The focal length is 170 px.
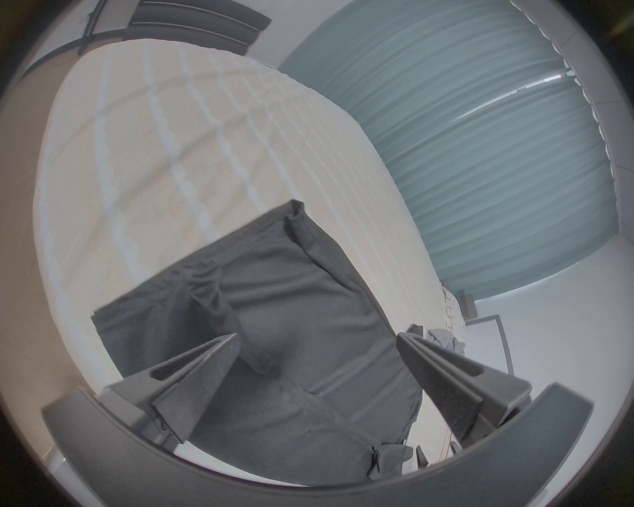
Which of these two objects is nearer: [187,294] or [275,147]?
[187,294]

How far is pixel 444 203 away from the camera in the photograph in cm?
121.9

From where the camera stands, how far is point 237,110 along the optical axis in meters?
0.228

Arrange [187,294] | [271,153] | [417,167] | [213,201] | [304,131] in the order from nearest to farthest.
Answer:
1. [187,294]
2. [213,201]
3. [271,153]
4. [304,131]
5. [417,167]

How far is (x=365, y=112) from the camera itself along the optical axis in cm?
119.4

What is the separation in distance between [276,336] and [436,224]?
64.96 inches

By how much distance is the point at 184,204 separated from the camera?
0.465ft

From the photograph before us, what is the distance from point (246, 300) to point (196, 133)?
0.216 m

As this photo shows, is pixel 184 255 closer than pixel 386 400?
Yes

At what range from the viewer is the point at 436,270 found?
60.08 inches

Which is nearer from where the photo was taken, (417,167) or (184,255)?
(184,255)

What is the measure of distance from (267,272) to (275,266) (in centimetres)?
1.4

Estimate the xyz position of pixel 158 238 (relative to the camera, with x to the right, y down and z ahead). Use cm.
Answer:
(-13.8, -1.4, 11.8)

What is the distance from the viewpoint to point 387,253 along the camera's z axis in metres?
0.487

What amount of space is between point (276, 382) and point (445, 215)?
1.676 metres

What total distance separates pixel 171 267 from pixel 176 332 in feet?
0.178

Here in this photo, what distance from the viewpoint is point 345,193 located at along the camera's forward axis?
407 millimetres

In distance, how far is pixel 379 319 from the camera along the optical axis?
31.9 cm

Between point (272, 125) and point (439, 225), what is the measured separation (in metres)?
1.572

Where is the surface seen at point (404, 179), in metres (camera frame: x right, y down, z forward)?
(0.755, -0.639, 1.301)

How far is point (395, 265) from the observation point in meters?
0.501

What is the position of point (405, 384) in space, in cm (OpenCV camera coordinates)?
(22.2, 32.2, 33.1)

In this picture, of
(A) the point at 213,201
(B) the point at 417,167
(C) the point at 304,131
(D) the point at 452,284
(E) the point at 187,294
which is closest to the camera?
(E) the point at 187,294
